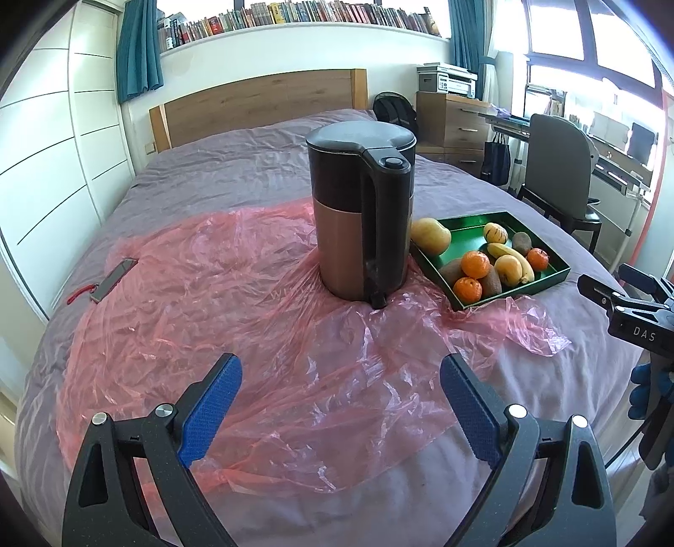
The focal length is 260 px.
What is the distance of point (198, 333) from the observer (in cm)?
33.0

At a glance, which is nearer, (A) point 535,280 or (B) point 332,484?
(B) point 332,484

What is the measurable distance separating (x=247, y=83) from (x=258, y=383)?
1.784m

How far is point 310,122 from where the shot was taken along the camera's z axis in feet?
4.160

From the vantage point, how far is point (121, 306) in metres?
0.364

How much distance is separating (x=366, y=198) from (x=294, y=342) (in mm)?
188

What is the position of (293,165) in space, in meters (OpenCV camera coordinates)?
(-0.162, -0.439, 0.875)

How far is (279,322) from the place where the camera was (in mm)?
343

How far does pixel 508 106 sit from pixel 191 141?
7.913 ft

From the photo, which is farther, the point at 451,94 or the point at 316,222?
the point at 451,94

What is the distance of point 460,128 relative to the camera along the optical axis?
146.9cm

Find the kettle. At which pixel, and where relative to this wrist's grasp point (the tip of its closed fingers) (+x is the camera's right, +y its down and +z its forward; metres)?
(362, 219), offset (0.028, -0.107, 0.149)

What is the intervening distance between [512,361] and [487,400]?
0.248 m

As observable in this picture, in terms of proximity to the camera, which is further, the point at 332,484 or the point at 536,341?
the point at 536,341

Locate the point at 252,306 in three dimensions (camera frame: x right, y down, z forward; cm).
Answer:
(-12.4, 3.2, 36.5)

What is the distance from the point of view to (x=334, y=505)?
0.167 m

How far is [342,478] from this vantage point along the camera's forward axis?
0.186 m

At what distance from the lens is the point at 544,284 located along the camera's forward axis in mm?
334
